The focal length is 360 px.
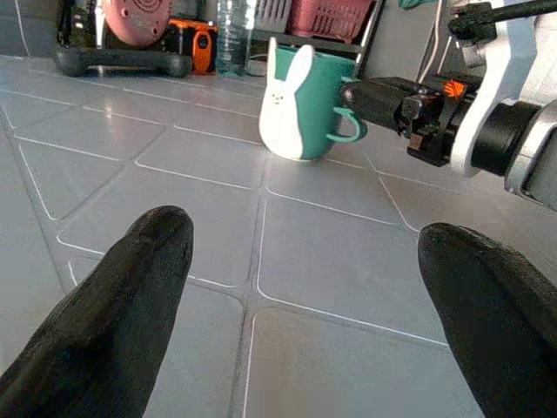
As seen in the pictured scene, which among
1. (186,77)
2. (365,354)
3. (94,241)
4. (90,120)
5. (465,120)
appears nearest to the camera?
(365,354)

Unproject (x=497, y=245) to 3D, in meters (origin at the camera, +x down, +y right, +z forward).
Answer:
(0.008, 0.050, 0.081)

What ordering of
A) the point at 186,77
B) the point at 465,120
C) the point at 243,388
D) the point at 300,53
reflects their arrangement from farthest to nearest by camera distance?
1. the point at 186,77
2. the point at 300,53
3. the point at 465,120
4. the point at 243,388

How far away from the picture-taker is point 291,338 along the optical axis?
0.151 metres

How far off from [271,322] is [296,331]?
0.011 m

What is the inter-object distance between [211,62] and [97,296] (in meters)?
0.649

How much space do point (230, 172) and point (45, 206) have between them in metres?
0.130

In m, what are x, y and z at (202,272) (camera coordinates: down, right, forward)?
(0.031, -0.039, 0.177)

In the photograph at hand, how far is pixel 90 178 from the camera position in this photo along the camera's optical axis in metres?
0.241

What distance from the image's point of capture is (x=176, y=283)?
3.45 inches

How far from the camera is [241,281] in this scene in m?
0.177

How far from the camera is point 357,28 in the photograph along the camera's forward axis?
948 millimetres

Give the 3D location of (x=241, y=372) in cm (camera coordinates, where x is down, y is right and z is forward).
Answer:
(6.1, -1.5, 13.2)

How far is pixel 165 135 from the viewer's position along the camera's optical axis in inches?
13.23

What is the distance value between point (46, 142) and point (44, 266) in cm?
16.3

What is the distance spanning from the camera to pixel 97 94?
0.419 m

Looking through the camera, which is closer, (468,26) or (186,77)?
(468,26)

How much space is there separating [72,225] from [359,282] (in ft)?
0.527

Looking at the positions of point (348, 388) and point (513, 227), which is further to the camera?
point (513, 227)

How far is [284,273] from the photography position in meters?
0.188

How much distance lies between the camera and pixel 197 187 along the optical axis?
0.837ft

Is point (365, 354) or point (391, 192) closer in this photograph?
point (365, 354)

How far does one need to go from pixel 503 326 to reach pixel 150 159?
26.9 centimetres
